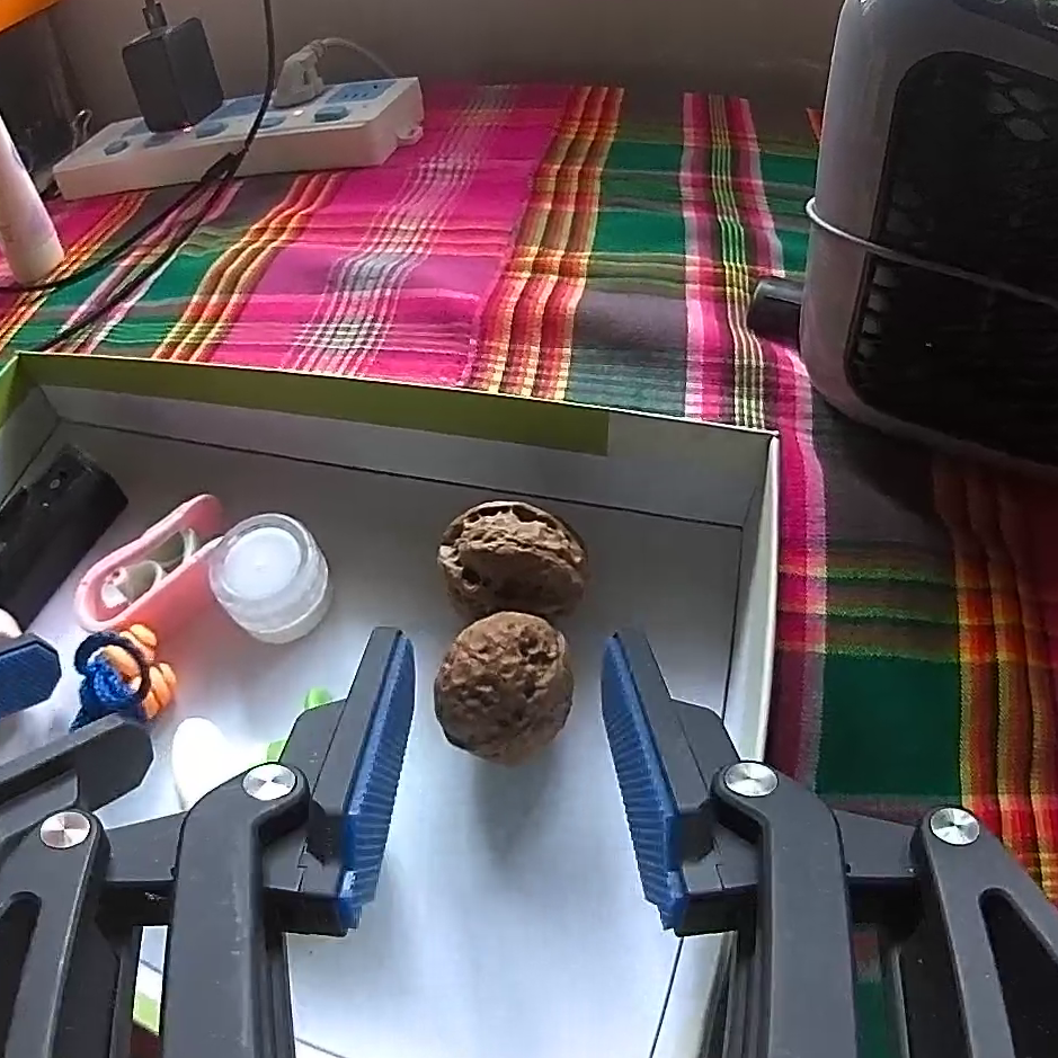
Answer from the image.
how wide would u say the walnut at 503,687 is
a. 0.026 m
b. 0.014 m
Answer: a
distance from camera to the shallow white cardboard box?
a. 0.103 m
b. 0.072 m
c. 0.051 m
d. 0.036 m
Answer: a
From where the camera stands, is the pink-and-green plaid cloth or the walnut at 503,687 closer?
a. the pink-and-green plaid cloth
b. the walnut
Answer: b
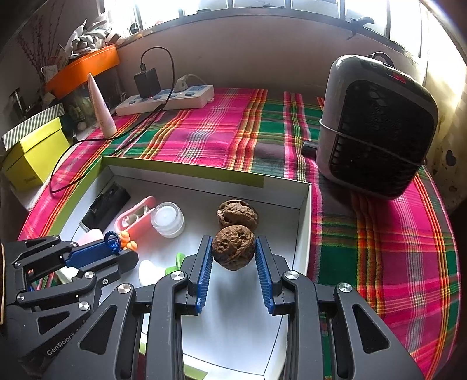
distance from camera to the walnut at 234,243?
a. 0.254 m
b. 0.106 m
c. 0.164 m
d. 0.394 m
Answer: b
From where the camera stands, is the shallow white cardboard box or the pink-and-green plaid cloth closer?
a. the shallow white cardboard box
b. the pink-and-green plaid cloth
Answer: a
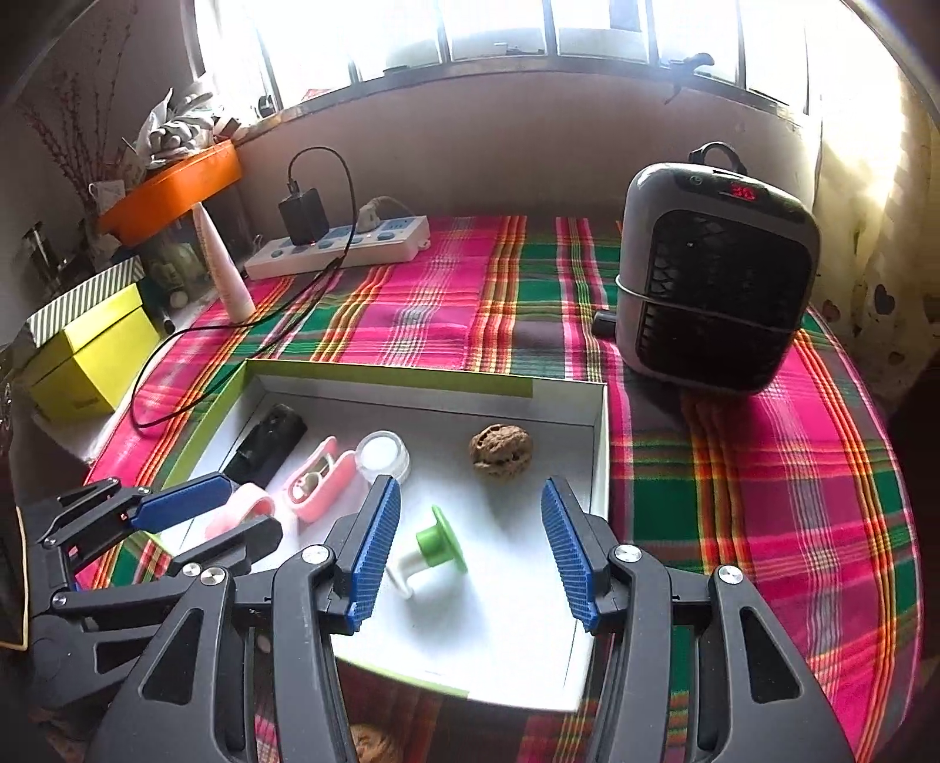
distance from camera to the brown wrinkled walnut at 500,451?
a. 0.164 m
b. 0.285 m
Answer: a
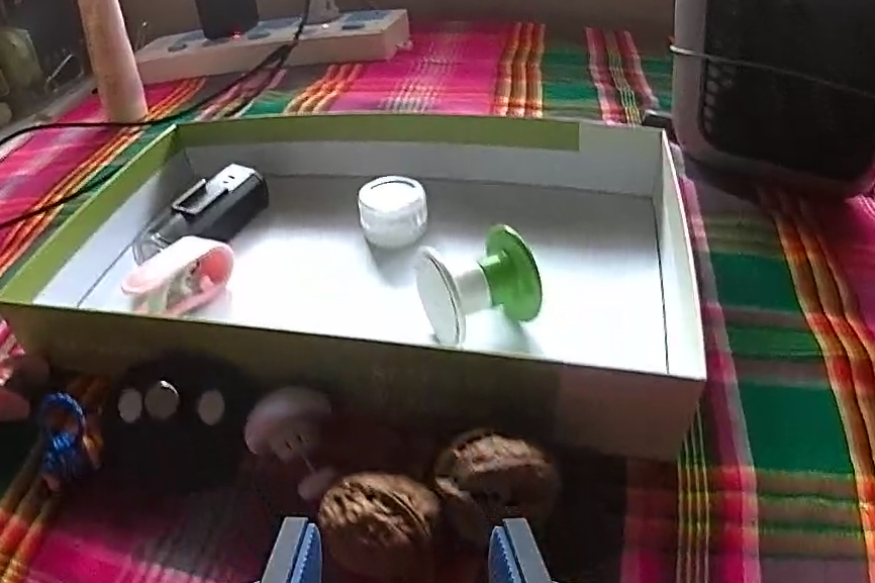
distance from camera to the brown wrinkled walnut at 378,521?
a. 1.267 m
b. 0.138 m
c. 0.289 m
d. 0.605 m
Answer: b
